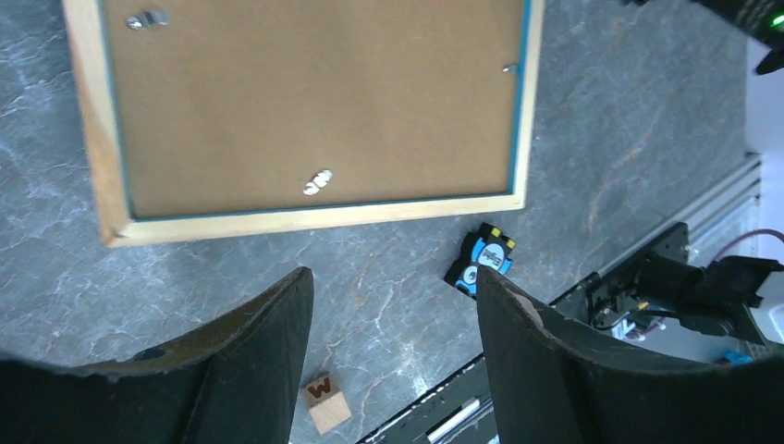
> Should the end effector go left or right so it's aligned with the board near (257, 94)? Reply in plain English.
To grasp the board near (257, 94), the jaws have to slide left.
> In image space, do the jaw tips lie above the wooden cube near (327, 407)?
Yes.
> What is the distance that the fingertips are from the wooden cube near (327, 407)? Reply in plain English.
The Euclidean distance from the gripper fingertips to the wooden cube near (327, 407) is 8.9 inches.
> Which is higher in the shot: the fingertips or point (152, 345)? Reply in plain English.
The fingertips are higher in the shot.
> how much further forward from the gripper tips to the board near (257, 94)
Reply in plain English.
Counting only the direction the gripper points, the board near (257, 94) is ahead of the jaw tips by 6.2 inches.
